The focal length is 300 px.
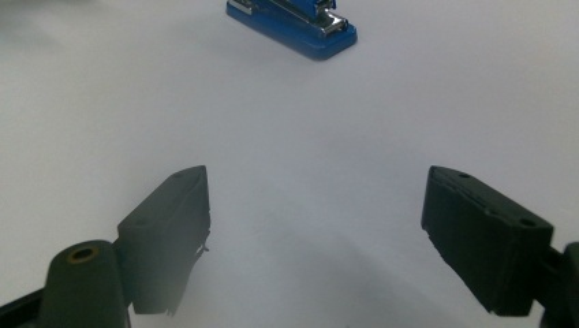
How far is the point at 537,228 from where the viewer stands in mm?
62

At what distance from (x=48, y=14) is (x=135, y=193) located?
27.9cm

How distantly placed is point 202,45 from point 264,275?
8.05 inches

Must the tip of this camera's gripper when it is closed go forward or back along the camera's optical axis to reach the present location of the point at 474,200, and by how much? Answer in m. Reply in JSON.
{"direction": "back", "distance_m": 0.038}

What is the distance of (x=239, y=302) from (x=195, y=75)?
170 mm

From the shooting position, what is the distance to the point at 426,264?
0.130 metres

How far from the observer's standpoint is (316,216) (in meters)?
0.148

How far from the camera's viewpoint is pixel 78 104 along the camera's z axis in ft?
0.696

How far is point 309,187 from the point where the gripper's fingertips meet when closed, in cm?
4.7

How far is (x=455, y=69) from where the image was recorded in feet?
0.716

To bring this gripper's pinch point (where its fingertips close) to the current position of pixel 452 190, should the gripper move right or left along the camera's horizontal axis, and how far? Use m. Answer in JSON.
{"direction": "right", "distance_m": 0.035}

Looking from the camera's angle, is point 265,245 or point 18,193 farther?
point 18,193

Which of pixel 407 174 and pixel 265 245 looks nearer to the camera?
pixel 265 245

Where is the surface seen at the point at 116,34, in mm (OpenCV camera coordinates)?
(-160, -119, 273)

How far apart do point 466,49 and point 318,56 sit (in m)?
0.118

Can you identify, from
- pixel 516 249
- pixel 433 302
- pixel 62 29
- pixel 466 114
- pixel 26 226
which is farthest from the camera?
pixel 62 29

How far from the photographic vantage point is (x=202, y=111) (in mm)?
201

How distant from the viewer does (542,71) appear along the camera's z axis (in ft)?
0.694

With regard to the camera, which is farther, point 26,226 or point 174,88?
point 174,88

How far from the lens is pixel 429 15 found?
0.270m

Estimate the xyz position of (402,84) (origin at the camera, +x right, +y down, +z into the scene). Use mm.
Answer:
(80, -56, 210)

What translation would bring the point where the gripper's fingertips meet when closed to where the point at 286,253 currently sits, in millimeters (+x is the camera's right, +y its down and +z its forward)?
(-10, 35, 24)

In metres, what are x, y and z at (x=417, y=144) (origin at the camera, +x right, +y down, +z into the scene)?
(0.075, -0.011, 0.174)

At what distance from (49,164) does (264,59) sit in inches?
6.35

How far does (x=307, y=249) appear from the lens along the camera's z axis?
137 millimetres

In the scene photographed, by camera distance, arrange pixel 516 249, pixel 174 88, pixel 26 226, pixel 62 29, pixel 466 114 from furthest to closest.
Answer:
pixel 62 29 → pixel 174 88 → pixel 466 114 → pixel 26 226 → pixel 516 249

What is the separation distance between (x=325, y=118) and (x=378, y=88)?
49 millimetres
